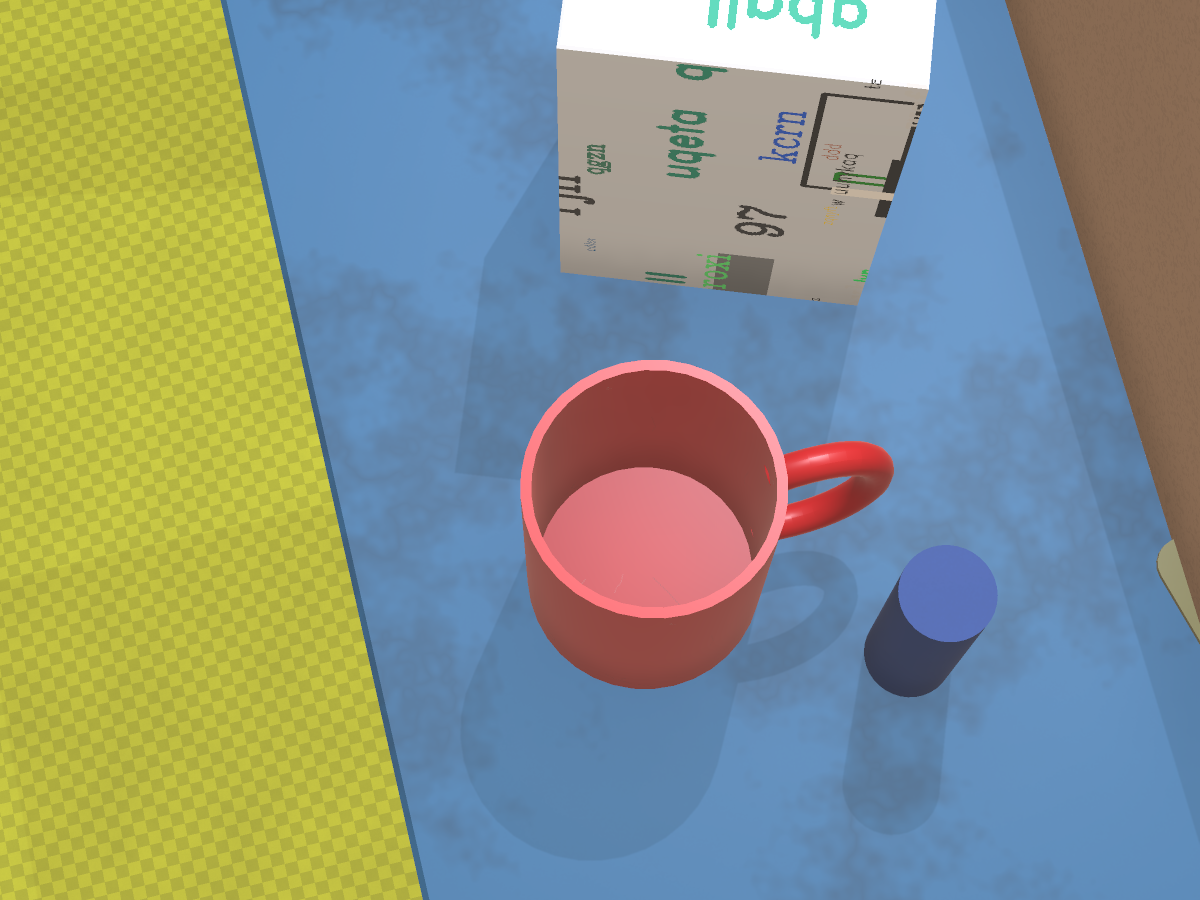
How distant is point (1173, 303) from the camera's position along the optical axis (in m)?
0.71

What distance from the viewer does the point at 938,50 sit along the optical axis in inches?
31.66

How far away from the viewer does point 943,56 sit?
2.636ft

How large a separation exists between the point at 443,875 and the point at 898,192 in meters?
0.26

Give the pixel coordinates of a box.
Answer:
[736, 139]

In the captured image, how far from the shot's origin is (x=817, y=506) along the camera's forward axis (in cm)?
72.8

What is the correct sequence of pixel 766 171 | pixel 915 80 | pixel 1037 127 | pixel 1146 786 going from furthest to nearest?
pixel 1037 127, pixel 1146 786, pixel 766 171, pixel 915 80

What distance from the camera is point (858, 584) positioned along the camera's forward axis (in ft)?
2.47

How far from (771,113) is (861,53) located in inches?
1.33

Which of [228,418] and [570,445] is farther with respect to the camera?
[228,418]

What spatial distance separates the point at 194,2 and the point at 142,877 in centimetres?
61.1

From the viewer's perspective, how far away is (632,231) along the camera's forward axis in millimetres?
739

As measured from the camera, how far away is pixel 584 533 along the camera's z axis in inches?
29.63

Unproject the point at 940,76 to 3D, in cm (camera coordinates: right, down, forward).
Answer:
(11.2, -12.3, 80.2)

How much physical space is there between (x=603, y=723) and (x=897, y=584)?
115mm

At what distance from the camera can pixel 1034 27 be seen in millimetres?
783

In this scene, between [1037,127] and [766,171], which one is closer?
[766,171]

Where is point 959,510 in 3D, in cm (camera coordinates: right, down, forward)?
(11.3, 1.9, 76.0)
